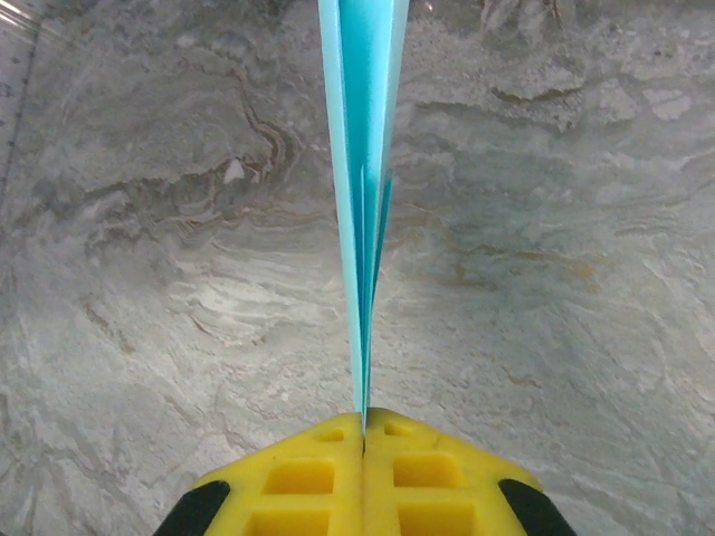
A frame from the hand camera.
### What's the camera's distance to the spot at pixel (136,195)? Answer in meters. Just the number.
0.393

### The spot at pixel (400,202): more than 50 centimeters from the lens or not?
no

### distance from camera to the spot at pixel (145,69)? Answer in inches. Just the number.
17.3

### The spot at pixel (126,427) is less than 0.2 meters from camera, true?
no

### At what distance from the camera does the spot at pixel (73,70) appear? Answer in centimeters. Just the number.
56.8

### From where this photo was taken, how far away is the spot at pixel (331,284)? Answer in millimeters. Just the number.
241

